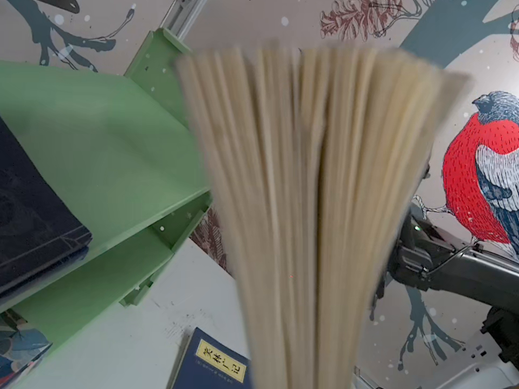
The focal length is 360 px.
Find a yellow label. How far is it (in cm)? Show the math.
Pixel: (209, 354)
Edges: (198, 346), (244, 375)
Span in the image = sqrt((244 - 198)^2 + (375 - 346)^2) = 54 px
True span: about 9.1 cm
Depth = focal length * true span / span in the image = 360 * 9.1 / 54 = 60.7 cm
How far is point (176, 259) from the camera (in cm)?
75.1
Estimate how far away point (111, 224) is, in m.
0.267
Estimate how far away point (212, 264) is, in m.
0.823
